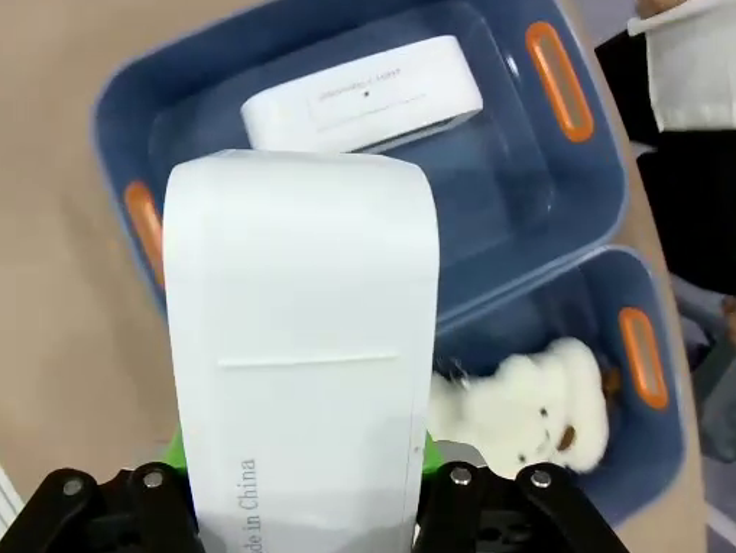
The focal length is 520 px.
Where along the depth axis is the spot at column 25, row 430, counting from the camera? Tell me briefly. Estimated at 34.8 cm.
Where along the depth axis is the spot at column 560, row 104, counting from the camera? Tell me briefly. Estimated at 31.9 cm.
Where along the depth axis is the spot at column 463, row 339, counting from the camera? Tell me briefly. Estimated at 37.5 cm.
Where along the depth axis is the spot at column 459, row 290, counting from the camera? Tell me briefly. Estimated at 31.2 cm.
